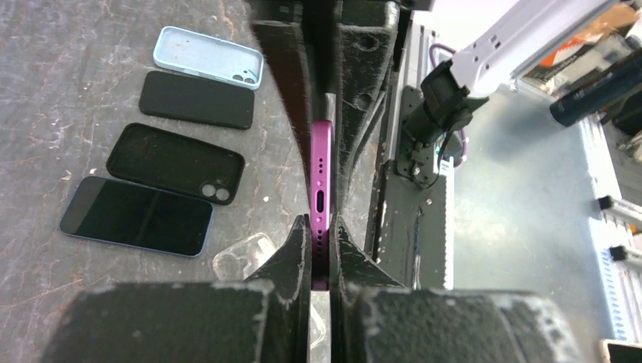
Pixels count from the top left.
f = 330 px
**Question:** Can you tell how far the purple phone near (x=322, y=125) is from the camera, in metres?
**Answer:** The purple phone near (x=322, y=125) sits about 0.132 metres away.

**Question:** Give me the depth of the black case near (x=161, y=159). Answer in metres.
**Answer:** Somewhere near 0.407 metres.

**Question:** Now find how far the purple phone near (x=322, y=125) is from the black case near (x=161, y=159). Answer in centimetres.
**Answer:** Best guess: 34.3 centimetres.

